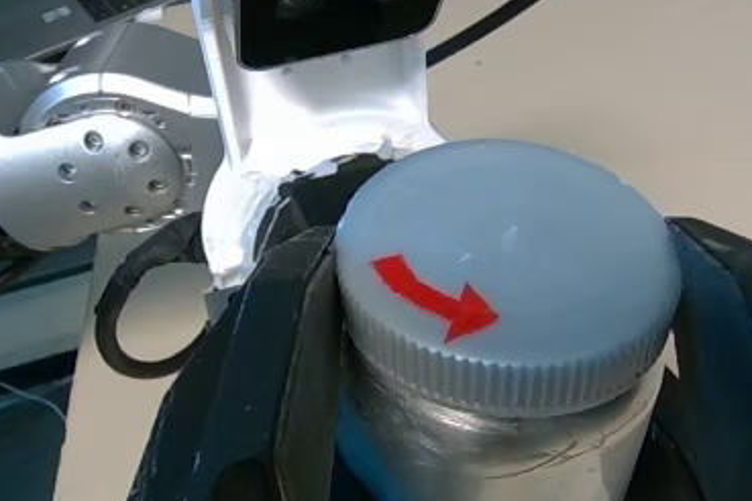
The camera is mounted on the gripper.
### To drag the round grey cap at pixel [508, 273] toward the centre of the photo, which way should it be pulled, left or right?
left

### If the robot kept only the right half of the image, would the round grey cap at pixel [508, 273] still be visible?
yes

